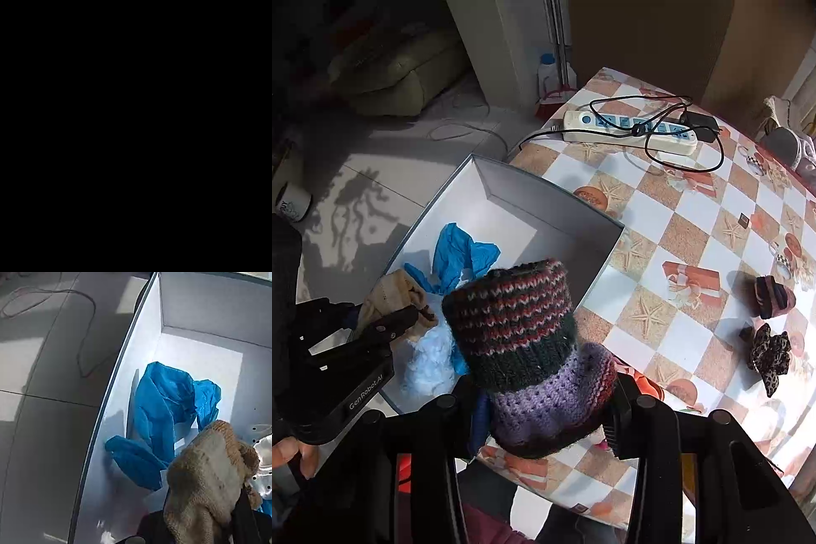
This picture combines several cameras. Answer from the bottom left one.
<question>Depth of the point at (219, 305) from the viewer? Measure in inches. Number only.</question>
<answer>9.5</answer>
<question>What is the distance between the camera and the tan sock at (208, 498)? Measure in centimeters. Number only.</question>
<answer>8.2</answer>
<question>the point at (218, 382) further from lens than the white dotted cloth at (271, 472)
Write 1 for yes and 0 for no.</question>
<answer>1</answer>
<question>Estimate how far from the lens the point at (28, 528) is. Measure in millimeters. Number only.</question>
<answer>849</answer>
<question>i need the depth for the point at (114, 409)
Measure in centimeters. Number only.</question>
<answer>20.1</answer>
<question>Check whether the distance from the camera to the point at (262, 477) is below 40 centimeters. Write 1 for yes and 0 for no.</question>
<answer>1</answer>
